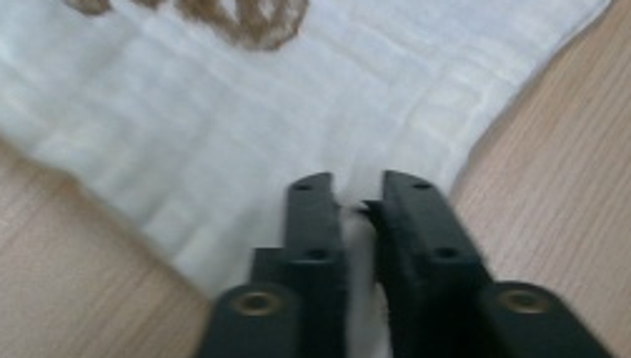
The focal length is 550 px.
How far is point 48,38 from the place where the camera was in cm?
12.1

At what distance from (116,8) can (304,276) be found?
0.275ft

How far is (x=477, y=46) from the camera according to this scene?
5.58 inches

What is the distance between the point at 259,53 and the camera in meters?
0.130

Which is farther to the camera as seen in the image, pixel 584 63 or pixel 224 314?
pixel 584 63

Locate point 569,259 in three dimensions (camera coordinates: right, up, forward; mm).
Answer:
(60, -19, 127)

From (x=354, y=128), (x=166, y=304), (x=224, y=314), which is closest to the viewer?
(x=224, y=314)

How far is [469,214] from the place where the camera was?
12.6 centimetres

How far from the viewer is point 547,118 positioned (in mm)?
139

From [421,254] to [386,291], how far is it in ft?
0.056

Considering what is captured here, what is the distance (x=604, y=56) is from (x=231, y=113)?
0.334 ft

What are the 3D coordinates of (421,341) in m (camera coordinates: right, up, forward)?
(0.015, -0.024, 0.077)

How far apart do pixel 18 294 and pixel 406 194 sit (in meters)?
0.076

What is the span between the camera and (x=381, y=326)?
10.0 centimetres

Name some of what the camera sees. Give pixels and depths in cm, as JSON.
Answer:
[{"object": "cloth", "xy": [289, 91], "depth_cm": 12.8}]

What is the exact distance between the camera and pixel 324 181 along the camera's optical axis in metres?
0.103

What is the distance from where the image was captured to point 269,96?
0.127 meters

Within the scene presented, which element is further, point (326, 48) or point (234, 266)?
point (326, 48)
